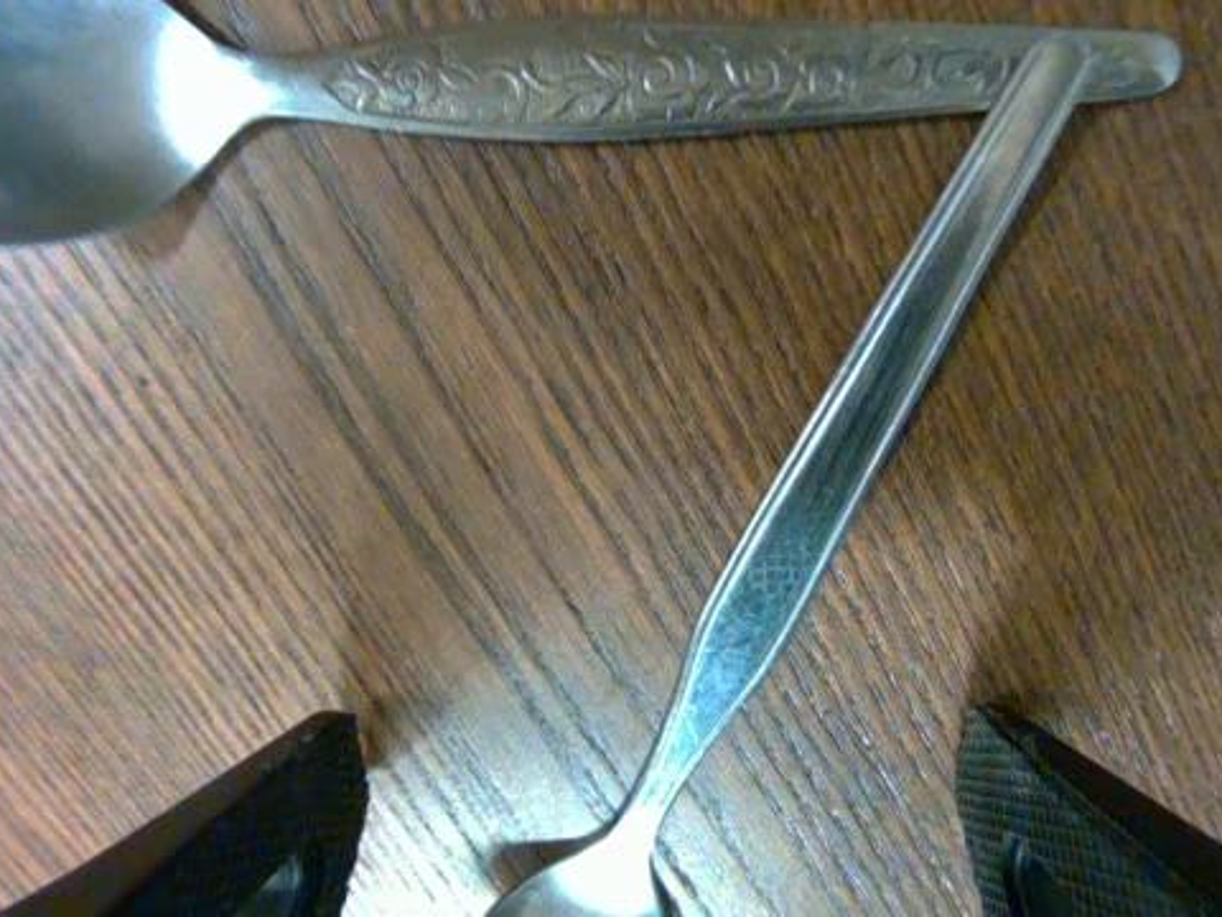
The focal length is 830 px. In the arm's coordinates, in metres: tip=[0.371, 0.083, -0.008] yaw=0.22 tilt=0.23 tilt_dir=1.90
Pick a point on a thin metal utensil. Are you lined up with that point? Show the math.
Thin metal utensil: at (44, 110)
Going straight down, the gripper lands at: (662, 732)
Gap right in the image ≈ -0.061 m
Gap up in the image ≈ 0.069 m
Image right, in the arm's axes = (cos(yaw), sin(yaw)) = (cos(0.22), sin(0.22)) = (0.976, 0.218)
Image up, in the arm's axes = (-sin(yaw), cos(yaw)) = (-0.218, 0.976)
Move = gap right * image right + gap up * image up = -0.061 * (0.976, 0.218) + 0.069 * (-0.218, 0.976) = (-0.075, 0.054) m
New position = tip + move = (0.371, 0.083) + (-0.075, 0.054) = (0.296, 0.137) m
Length of the move = sqrt((-0.075)^2 + 0.054^2) = 0.092 m
Lined up (within 0.02 m)? 0.092 >= 0.02, so no
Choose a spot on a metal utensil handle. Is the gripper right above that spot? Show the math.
Metal utensil handle: at (538, 77)
Going straight down, the gripper lands at: (662, 732)
Gap right in the image ≈ -0.013 m
Gap up in the image ≈ 0.073 m
Image right, in the arm's axes = (cos(yaw), sin(yaw)) = (cos(0.22), sin(0.22)) = (0.976, 0.218)
Image up, in the arm's axes = (-sin(yaw), cos(yaw)) = (-0.218, 0.976)
Move = gap right * image right + gap up * image up = -0.013 * (0.976, 0.218) + 0.073 * (-0.218, 0.976) = (-0.029, 0.068) m
New position = tip + move = (0.371, 0.083) + (-0.029, 0.068) = (0.342, 0.151) m
Length of the move = sqrt((-0.029)^2 + 0.068^2) = 0.074 m
Lined up (within 0.02 m)? 0.074 >= 0.02, so no
